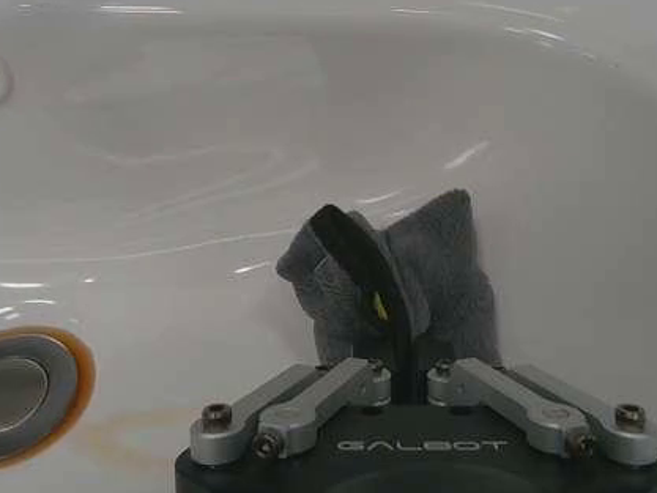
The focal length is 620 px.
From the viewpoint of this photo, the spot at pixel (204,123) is 27cm away.
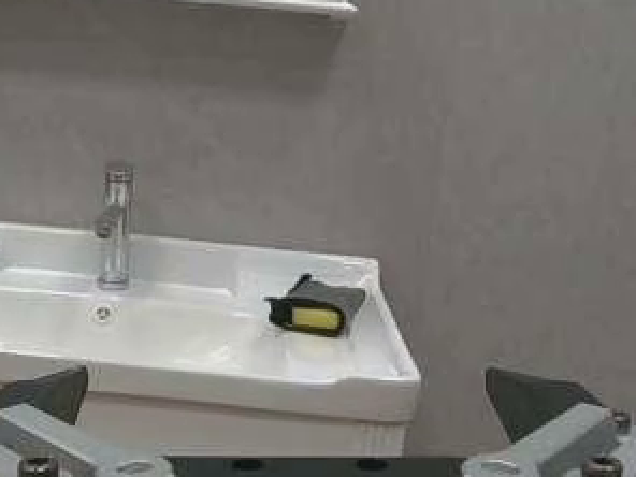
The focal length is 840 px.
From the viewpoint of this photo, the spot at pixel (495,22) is 131cm away.
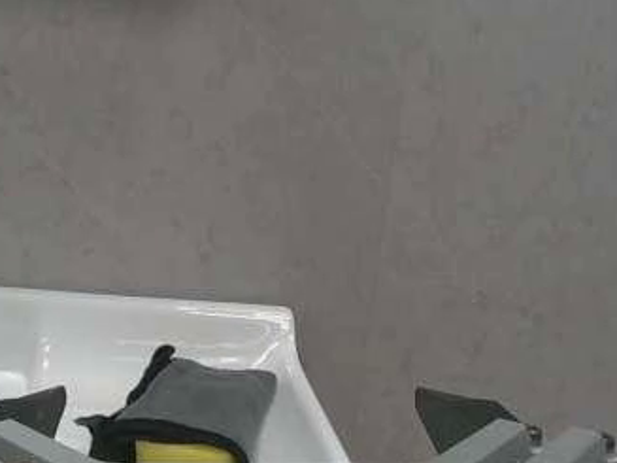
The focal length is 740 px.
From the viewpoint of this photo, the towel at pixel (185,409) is 50cm away.
